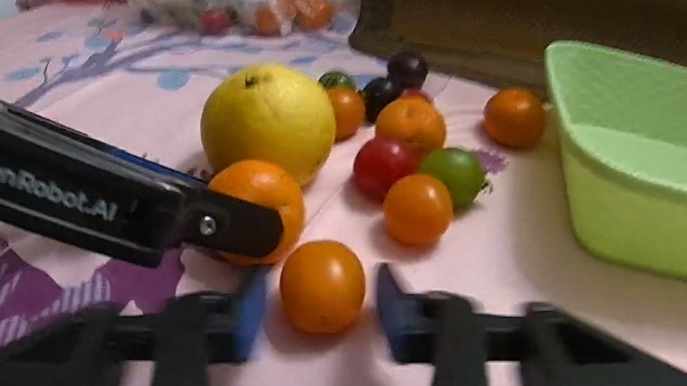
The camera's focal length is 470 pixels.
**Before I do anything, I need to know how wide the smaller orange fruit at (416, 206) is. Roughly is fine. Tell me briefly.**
3 centimetres, roughly.

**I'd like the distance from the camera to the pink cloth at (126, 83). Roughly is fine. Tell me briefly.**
Depth: 35 centimetres.

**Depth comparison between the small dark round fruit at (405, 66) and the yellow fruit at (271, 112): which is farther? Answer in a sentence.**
I think the small dark round fruit.

